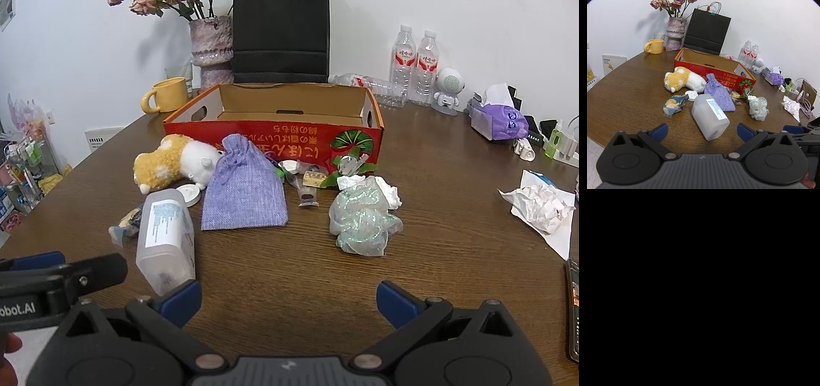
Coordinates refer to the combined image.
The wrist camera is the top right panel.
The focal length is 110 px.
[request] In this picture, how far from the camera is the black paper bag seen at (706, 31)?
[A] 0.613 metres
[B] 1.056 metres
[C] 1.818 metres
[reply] A
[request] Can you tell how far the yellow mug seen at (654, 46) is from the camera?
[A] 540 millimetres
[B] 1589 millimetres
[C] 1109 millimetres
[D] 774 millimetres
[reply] A
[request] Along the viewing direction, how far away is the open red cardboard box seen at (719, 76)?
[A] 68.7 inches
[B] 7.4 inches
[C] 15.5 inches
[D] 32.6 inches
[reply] C
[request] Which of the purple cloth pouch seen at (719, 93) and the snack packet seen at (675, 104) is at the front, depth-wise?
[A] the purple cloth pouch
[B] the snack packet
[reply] B
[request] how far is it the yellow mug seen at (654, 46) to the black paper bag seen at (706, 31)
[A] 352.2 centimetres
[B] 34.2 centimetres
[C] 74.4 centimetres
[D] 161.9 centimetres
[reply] B
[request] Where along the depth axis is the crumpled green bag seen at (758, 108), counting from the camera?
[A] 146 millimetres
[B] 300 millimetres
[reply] B
